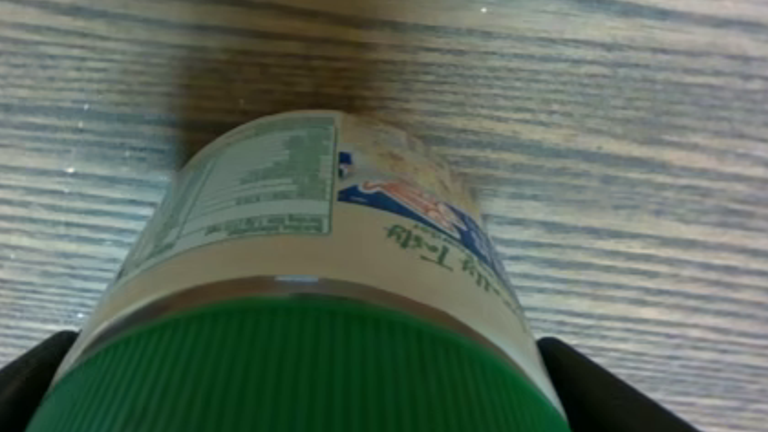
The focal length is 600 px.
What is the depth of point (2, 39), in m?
0.11
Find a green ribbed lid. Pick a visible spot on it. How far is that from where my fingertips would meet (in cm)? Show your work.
Where the fingertips would meet: at (312, 365), depth ~ 9.5 cm
Green ribbed lid: at (258, 388), depth ~ 5.3 cm
Ahead = object depth - fingertip depth = 5.3 - 9.5 = -4.2 cm
Right of the fingertips ~ -0.5 cm
Down from the fingertips ~ -1.3 cm
Total distance = sqrt(ahead**2 + right**2 + down**2) = sqrt((-4.2)**2 + (-0.5)**2 + (-1.3)**2) = 4.4 cm
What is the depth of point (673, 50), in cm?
10.8
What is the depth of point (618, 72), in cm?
11.0
